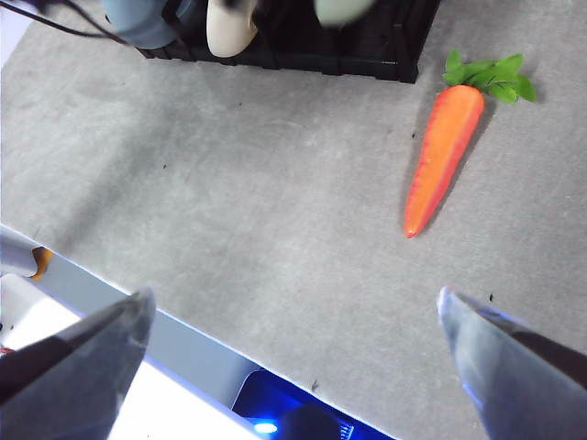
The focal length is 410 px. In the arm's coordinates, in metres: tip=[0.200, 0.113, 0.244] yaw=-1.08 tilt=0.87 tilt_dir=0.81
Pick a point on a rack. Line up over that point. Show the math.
Rack: pixel (367, 45)
Spot straight below the gripper: (398, 369)
Gap right in the picture ≈ 0.000 m
Gap up in the picture ≈ 0.328 m
Picture right, in the arm's axes = (cos(yaw), sin(yaw)) = (cos(-1.08), sin(-1.08)) = (0.471, -0.882)
Picture up, in the arm's axes = (-sin(yaw), cos(yaw)) = (0.882, 0.471)
Move = gap right · picture right + gap up · picture up = 0.000 · (0.471, -0.882) + 0.328 · (0.882, 0.471) = (0.289, 0.154) m
New position = tip + move = (0.200, 0.113) + (0.289, 0.154) = (0.489, 0.267) m
Distance to move = √(0.289² + 0.154²) = 0.327 m
Lined up to begin with (within 0.02 m)? 0.327 ≥ 0.02, so no
